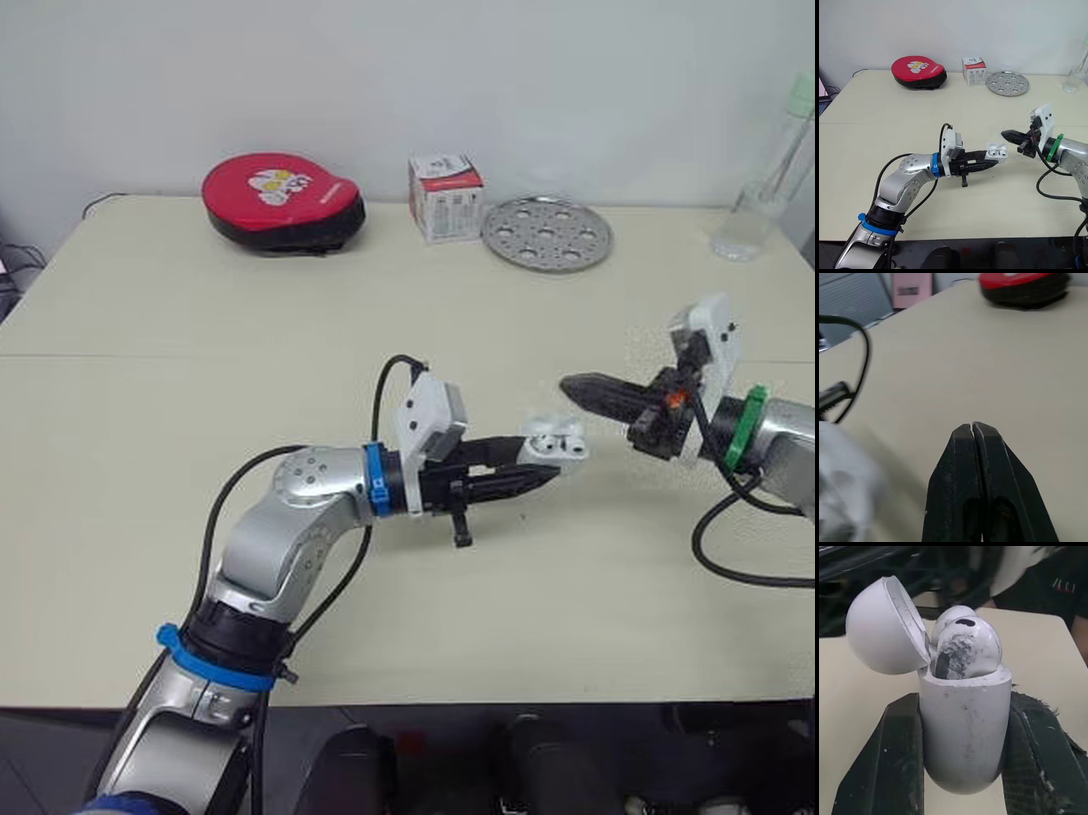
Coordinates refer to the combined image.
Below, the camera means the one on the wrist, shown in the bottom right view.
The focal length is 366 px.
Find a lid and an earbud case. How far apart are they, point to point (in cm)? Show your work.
Lid: at (880, 626), depth: about 7.7 cm
Earbud case: at (962, 727), depth: about 7.5 cm
Offset across the image: about 2.7 cm
Depth offset = 7.7 - 7.5 = 0.2 cm
Total distance = sqrt(offset across the image^2 + depth offset^2) = sqrt(2.7^2 + 0.2^2) = 2.7 cm
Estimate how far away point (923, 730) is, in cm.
8.1
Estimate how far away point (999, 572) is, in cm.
14.3
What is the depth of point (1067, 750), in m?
0.067
